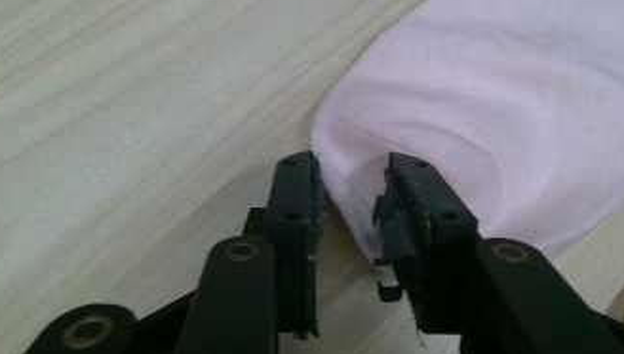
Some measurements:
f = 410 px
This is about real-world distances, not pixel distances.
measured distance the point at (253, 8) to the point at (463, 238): 90 mm
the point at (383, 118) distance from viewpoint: 101 mm
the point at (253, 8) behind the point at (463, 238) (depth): 49 mm
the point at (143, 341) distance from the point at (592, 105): 136 mm
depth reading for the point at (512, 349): 58 mm
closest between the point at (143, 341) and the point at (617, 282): The point at (143, 341)
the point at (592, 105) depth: 124 mm
